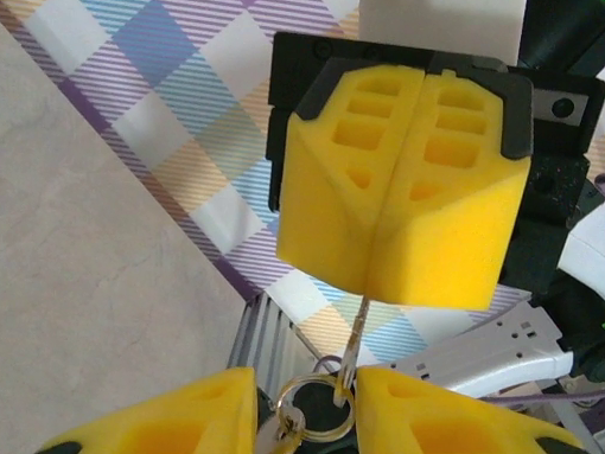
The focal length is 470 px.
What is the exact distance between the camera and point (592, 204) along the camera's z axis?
0.27 meters

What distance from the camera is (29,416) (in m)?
0.33

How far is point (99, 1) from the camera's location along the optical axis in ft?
2.06

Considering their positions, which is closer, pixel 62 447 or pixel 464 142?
pixel 62 447

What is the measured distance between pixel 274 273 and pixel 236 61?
0.34 meters

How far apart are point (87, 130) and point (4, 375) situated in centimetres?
36.2

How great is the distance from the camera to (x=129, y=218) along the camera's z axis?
57.3 centimetres

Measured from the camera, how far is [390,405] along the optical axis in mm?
74

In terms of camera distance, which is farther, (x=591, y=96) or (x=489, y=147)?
(x=591, y=96)

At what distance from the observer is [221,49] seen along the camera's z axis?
2.118 feet

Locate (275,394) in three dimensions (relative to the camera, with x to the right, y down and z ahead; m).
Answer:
(-0.036, 0.223, 0.624)

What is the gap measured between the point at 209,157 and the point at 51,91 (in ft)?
0.74

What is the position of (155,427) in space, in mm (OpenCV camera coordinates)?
(-23, 31, 72)

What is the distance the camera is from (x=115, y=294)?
0.48 m

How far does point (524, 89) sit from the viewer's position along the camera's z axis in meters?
0.11

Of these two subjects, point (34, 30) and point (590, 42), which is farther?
point (34, 30)

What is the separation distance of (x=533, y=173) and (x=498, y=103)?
0.04 meters

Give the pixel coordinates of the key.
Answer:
(360, 327)

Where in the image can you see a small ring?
(328, 404)
